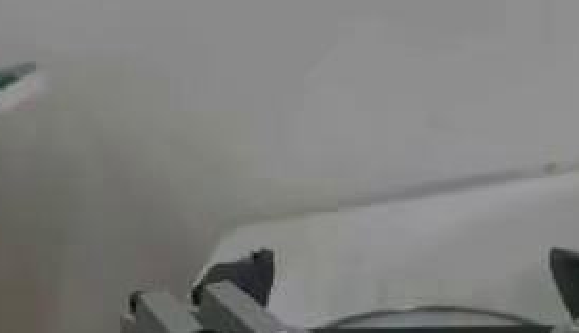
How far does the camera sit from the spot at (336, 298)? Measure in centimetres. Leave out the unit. 55.1
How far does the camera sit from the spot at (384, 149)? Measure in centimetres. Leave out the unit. 69.8
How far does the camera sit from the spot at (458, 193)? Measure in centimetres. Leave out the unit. 67.5
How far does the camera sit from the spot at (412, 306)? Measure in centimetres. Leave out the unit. 50.7
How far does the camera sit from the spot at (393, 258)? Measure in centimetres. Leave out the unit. 58.8
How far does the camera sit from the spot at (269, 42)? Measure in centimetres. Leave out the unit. 68.2
